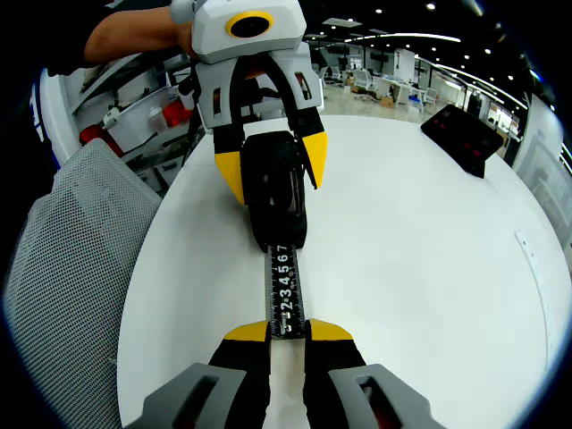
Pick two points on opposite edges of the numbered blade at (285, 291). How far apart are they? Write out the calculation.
Real size ≈ 2.3 cm
Edge pixels: (268, 293), (301, 291)
Apparent size = √((301 − 268)² + (293 − 291)²) = 33 px
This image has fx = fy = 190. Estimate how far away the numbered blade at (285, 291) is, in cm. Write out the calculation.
Depth = focal length × real size ÷ apparent size = 190 × 2.3 ÷ 33 = 13.2 cm
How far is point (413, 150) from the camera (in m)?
0.282
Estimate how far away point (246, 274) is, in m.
0.158
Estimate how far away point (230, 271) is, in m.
0.161
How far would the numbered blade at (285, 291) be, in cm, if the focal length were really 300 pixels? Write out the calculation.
Depth = focal length × real size ÷ apparent size = 300 × 2.3 ÷ 33 = 20.9 cm
